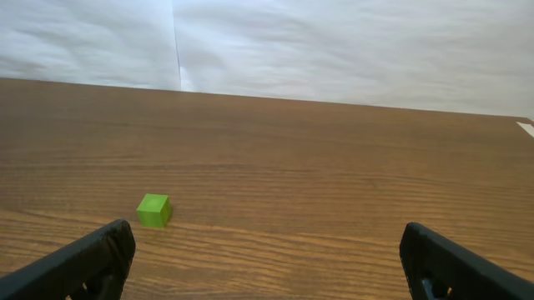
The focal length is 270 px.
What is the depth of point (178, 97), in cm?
61.3
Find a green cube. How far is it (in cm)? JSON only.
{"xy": [154, 209], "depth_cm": 30.2}
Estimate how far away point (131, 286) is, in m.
0.250
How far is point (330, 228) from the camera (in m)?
0.320
